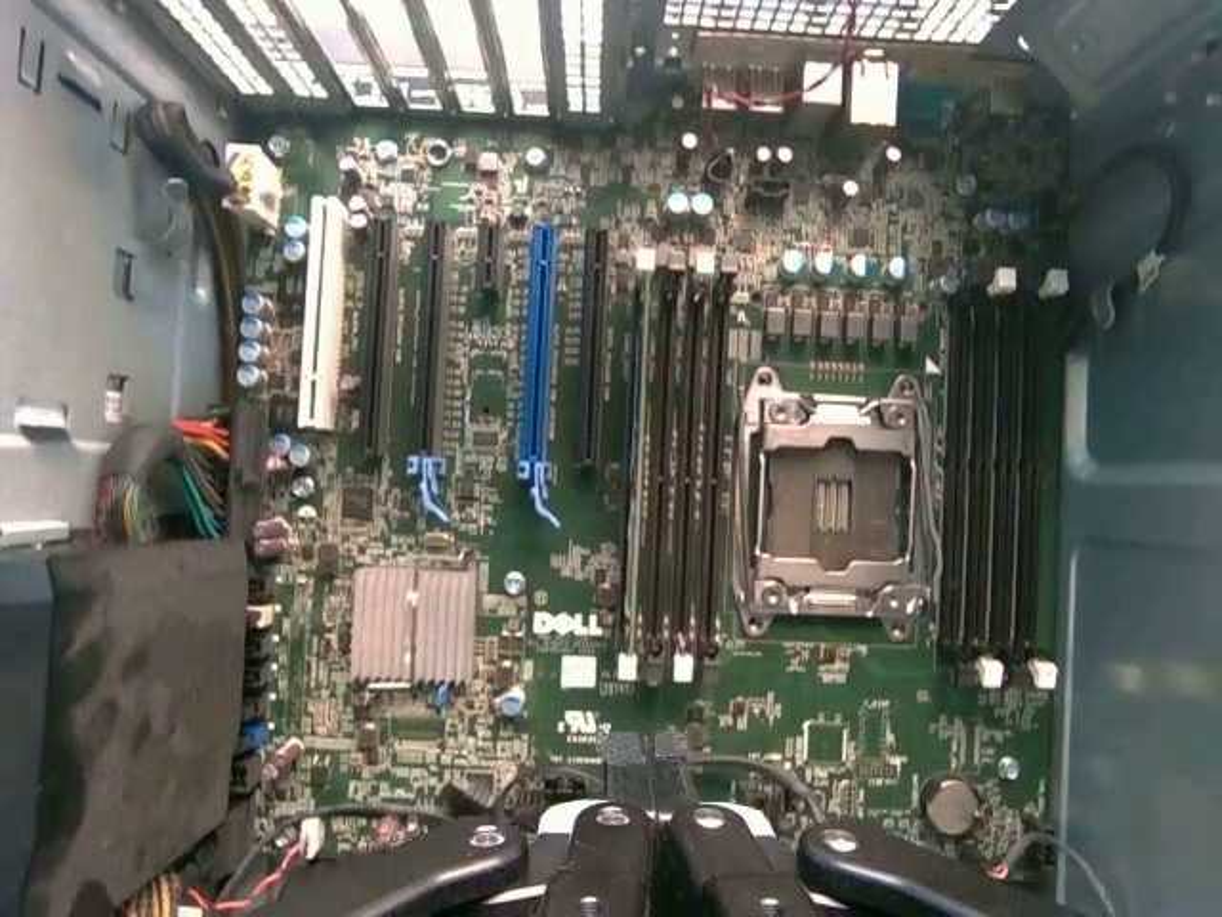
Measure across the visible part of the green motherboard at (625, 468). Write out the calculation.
Real size ≈ 30.1 cm
Opposite edges: (272, 463), (1055, 476)
Size in pixels = √((1055 − 272)² + (476 − 463)²) = 783 px
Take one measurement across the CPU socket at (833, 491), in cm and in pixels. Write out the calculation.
Real size ≈ 8.4 cm
Opposite edges: (833, 396), (833, 616)
Size in pixels = 616 − 396 = 220 px
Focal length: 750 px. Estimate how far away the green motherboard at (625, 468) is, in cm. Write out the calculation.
Distance = focal length × real size / size in pixels = 750 × 30.1 / 783 = 28.8 cm
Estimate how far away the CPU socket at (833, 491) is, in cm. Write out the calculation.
Distance = focal length × real size / size in pixels = 750 × 8.4 / 220 = 28.6 cm
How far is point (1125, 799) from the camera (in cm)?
25.4
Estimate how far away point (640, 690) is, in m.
0.29
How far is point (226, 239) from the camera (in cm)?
27.9
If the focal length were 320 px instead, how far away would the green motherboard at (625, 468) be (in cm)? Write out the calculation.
Distance = focal length × real size / size in pixels = 320 × 30.1 / 783 = 12.3 cm
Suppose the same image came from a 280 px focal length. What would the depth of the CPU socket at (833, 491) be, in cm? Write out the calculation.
Distance = focal length × real size / size in pixels = 280 × 8.4 / 220 = 10.7 cm
